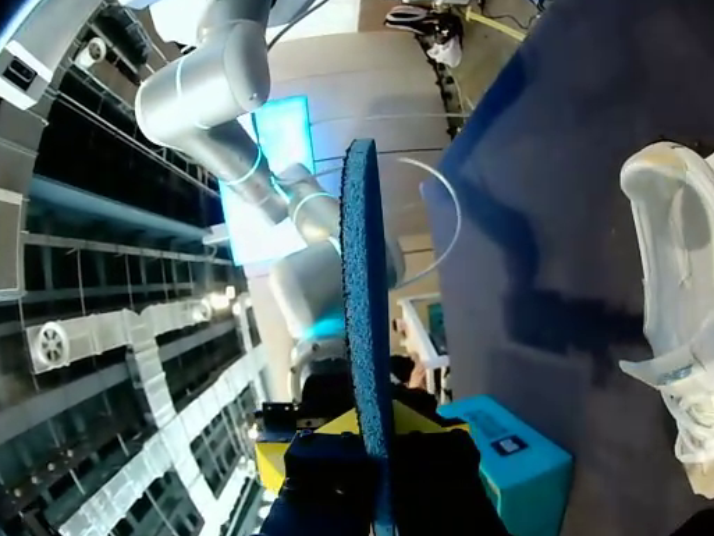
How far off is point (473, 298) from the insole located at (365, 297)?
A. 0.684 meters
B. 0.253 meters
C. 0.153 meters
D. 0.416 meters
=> A. 0.684 meters
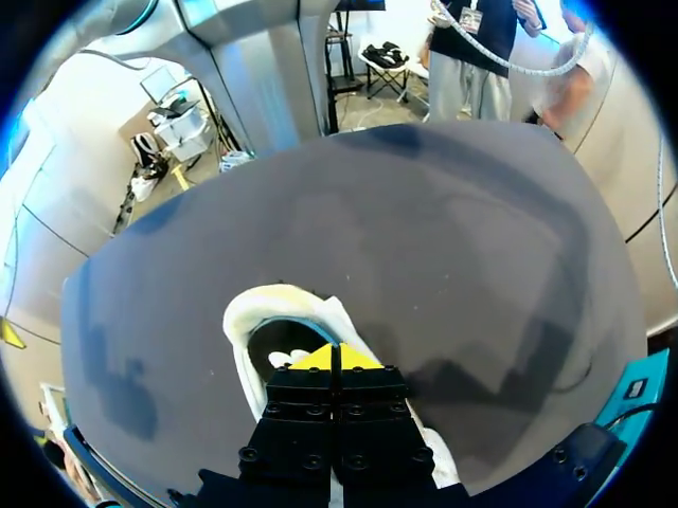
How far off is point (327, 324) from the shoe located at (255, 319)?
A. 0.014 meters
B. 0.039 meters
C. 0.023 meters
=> B. 0.039 meters
